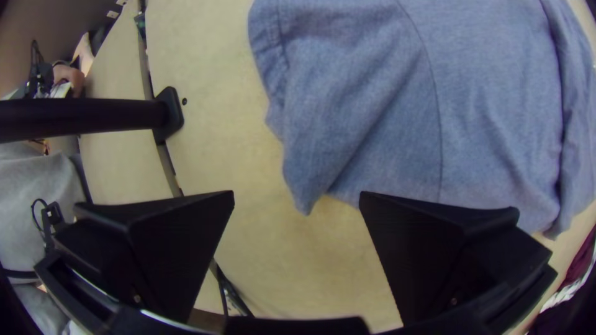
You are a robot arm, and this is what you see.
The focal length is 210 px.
Estimate the camera's range to the spot at pixel 269,299.
A) 0.175 m
B) 0.247 m
A

Which sits in front relative to the camera, the spot at pixel 436,190 or the spot at pixel 227,264?
A) the spot at pixel 227,264
B) the spot at pixel 436,190
B

How far is the spot at pixel 269,299 located from the spot at pixel 436,190?
A) 0.188 m
B) 0.113 m
A

